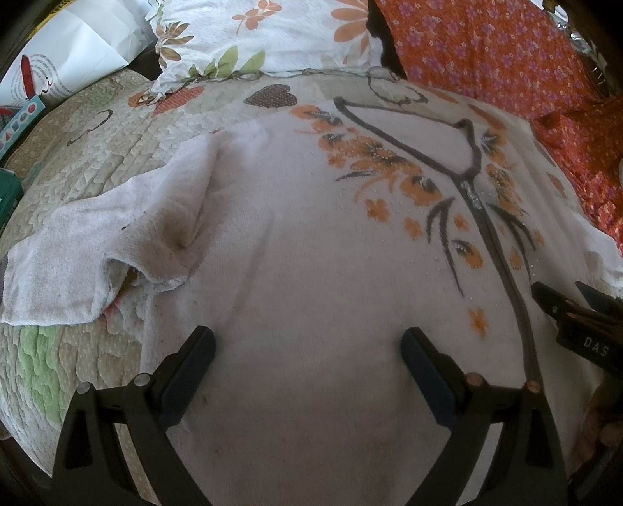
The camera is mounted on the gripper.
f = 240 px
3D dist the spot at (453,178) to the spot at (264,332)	8 in
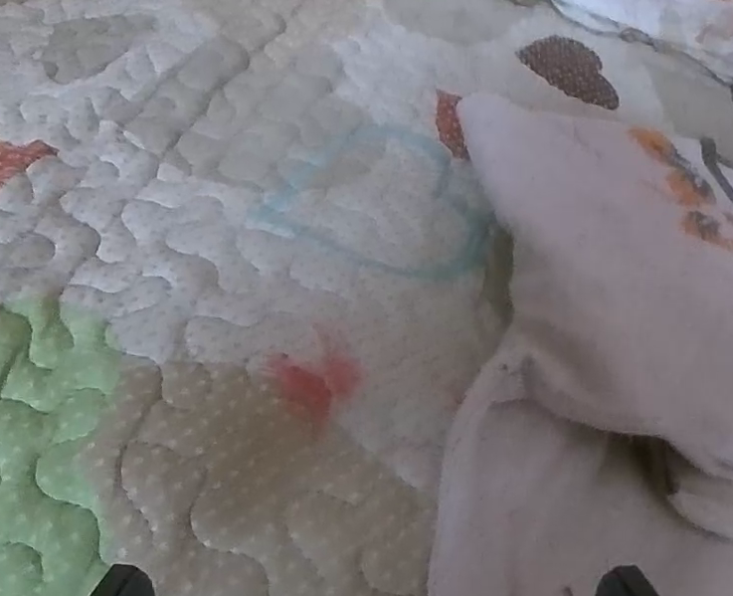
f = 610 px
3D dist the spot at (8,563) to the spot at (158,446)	2 in
